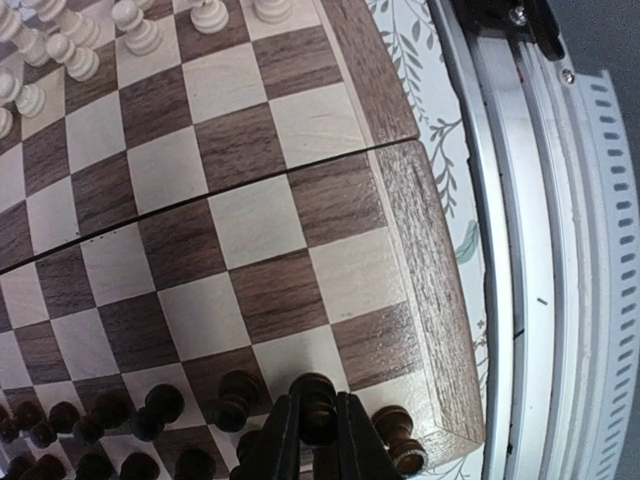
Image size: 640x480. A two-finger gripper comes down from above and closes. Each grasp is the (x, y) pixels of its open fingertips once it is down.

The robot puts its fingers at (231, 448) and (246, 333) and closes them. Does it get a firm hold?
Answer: Yes

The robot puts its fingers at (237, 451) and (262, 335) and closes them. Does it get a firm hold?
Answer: Yes

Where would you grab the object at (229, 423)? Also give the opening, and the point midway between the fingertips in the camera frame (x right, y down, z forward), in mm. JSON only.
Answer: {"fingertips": [[196, 376], [280, 413]], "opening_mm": 34, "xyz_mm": [-29, 60, 115]}

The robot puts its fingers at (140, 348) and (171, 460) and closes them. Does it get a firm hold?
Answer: Yes

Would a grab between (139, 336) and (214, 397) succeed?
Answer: No

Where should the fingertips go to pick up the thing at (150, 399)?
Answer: [[128, 378], [198, 438]]

